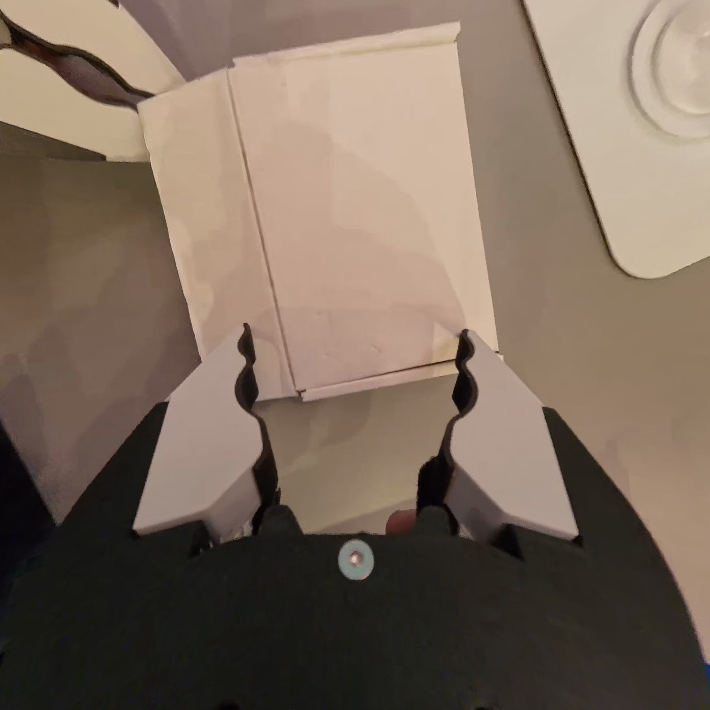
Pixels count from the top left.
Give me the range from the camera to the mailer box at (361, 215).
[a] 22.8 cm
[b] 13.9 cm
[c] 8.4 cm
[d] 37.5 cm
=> [b] 13.9 cm
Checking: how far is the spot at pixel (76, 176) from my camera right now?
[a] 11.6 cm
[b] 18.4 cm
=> [b] 18.4 cm
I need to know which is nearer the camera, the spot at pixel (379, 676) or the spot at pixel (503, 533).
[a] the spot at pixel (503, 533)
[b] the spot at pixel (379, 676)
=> [b] the spot at pixel (379, 676)
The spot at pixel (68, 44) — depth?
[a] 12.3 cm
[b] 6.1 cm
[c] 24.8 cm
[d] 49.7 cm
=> [a] 12.3 cm
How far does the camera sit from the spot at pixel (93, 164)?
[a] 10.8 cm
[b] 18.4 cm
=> [b] 18.4 cm
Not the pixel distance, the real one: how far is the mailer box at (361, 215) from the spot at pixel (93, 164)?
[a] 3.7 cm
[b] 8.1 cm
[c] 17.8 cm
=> [c] 17.8 cm
